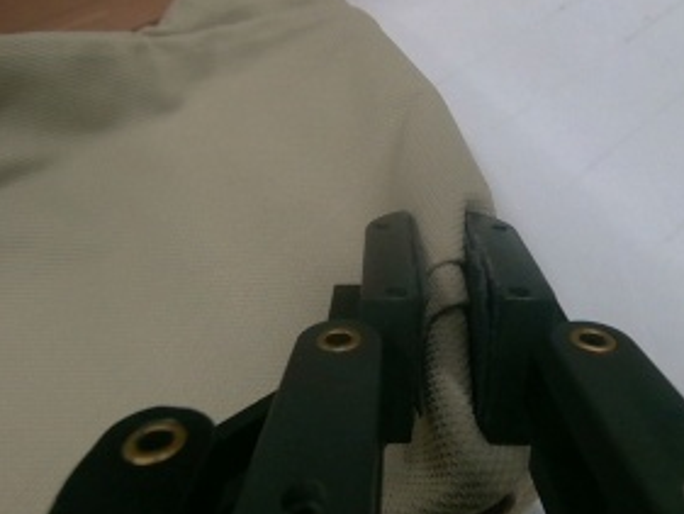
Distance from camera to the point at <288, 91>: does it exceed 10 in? Nope
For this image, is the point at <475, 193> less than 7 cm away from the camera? Nope
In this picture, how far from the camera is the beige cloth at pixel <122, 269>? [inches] Approx. 6.0 in
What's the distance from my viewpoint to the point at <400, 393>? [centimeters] Approx. 8.0 cm
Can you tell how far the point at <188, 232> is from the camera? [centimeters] Approx. 15.9 cm
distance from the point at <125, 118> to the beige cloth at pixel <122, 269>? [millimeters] Approx. 61 mm
